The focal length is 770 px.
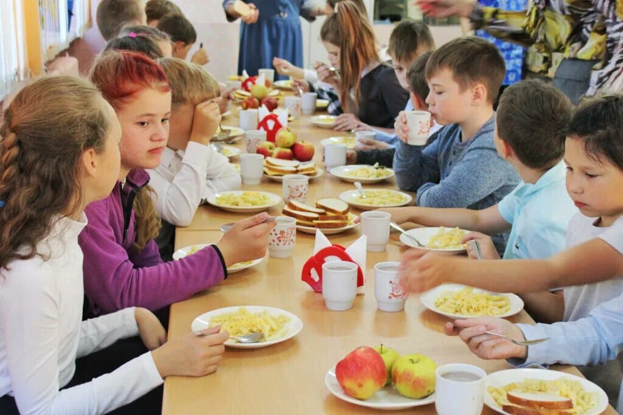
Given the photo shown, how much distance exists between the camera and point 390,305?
1601mm

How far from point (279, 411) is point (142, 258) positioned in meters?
0.97

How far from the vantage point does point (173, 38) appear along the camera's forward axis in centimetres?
458

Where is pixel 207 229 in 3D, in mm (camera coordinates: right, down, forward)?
(-298, 62, 2207)

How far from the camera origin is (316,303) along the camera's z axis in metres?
1.65

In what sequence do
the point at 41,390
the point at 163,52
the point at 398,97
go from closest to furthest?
the point at 41,390
the point at 163,52
the point at 398,97

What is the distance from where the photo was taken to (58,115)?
1406 mm

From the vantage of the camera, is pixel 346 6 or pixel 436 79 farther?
pixel 346 6

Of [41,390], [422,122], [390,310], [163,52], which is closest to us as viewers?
[41,390]

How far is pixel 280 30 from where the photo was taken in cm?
631

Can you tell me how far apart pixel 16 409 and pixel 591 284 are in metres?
1.21

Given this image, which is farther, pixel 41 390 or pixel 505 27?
pixel 505 27

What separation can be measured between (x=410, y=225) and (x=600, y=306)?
80cm

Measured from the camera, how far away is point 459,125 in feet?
8.90

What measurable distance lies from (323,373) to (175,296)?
49 centimetres

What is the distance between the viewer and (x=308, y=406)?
1211 millimetres

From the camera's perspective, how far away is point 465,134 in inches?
102

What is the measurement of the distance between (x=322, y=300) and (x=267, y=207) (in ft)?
2.53

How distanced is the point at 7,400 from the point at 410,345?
30.5 inches

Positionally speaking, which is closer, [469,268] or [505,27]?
[469,268]

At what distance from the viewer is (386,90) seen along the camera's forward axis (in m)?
3.97

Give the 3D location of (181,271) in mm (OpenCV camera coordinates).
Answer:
(-287, 142, 1697)

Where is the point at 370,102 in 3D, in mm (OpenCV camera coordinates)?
(316, -558, 4082)
